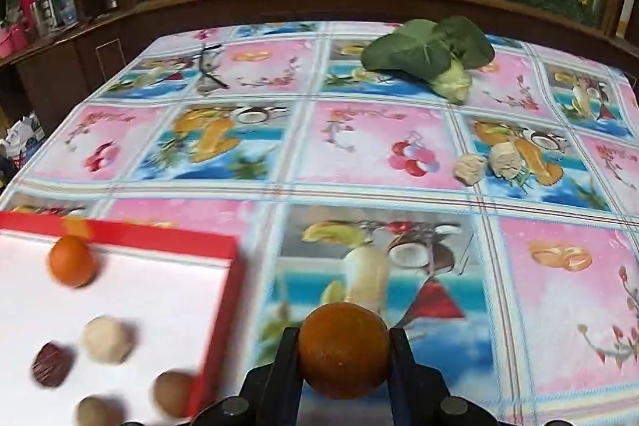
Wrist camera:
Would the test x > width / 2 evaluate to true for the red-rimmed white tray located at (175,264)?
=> no
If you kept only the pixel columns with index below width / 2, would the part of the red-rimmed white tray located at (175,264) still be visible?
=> yes
